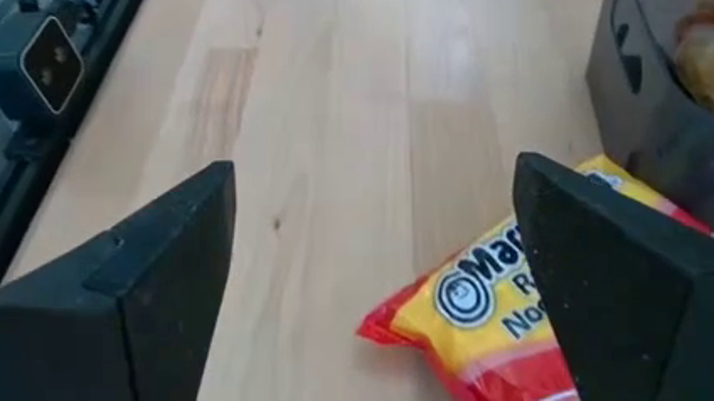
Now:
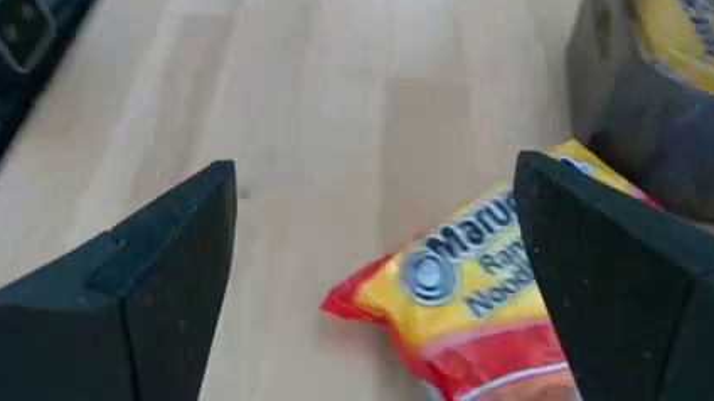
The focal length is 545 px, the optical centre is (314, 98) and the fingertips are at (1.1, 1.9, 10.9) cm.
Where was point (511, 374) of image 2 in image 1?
[554, 395]
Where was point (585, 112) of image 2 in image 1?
[614, 127]
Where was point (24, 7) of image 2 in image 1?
[57, 50]
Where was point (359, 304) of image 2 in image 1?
[395, 328]
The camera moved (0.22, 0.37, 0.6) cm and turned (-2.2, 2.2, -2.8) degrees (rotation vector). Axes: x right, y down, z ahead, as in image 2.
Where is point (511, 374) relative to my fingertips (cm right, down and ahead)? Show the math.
Same point in image 1: (554, 395)
Lens distortion: small
Without the rotation = (554, 395) rotated by (2.2, -2.2, 2.8) degrees = (511, 375)
Shift in y = 375 - 374 = 1 px, too small to triangulate
Depth ≈ 17.7 cm
Right of the camera = (x - centre x) * depth / focal length = (511 - 314) * 17.7 / 545 = 6.4 cm
Down from the camera = (y - centre y) * depth / focal length = (374 - 98) * 17.7 / 545 = 9.0 cm
Offset = (right, down, depth) - fingertips = (6.4, 9.0, 17.7) - (1.1, 1.9, 10.9) = (5.3, 7.1, 6.8) cm
Between the fingers? no
